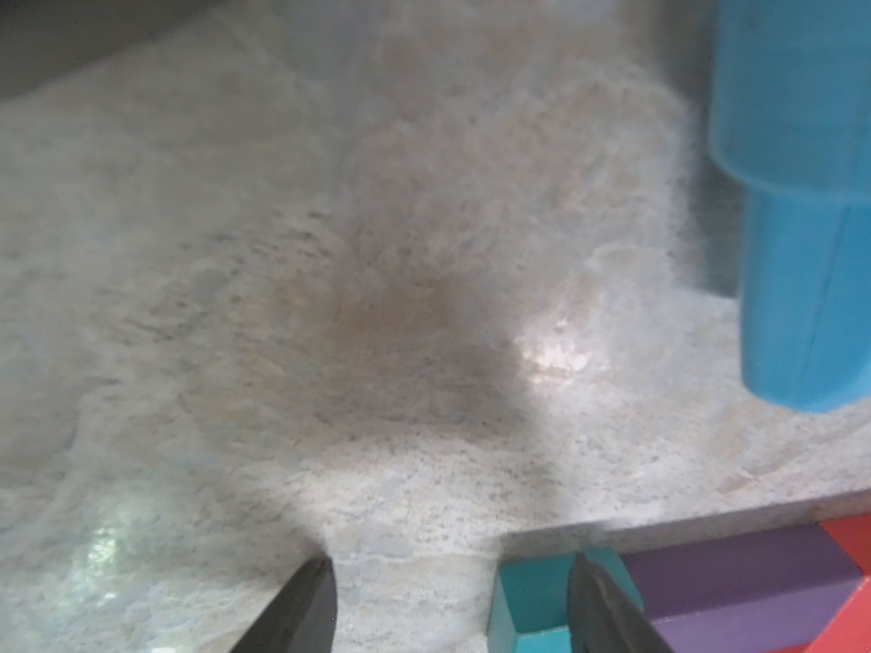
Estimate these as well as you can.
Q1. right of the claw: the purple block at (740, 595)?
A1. Yep.

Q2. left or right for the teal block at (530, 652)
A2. From what I can see, right.

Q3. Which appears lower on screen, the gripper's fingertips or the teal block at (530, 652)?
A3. The teal block at (530, 652) is lower in the frame.

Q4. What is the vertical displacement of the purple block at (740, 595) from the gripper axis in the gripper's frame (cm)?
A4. Nudge it 1.3 centimetres down.

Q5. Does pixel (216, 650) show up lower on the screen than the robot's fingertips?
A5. Yep.

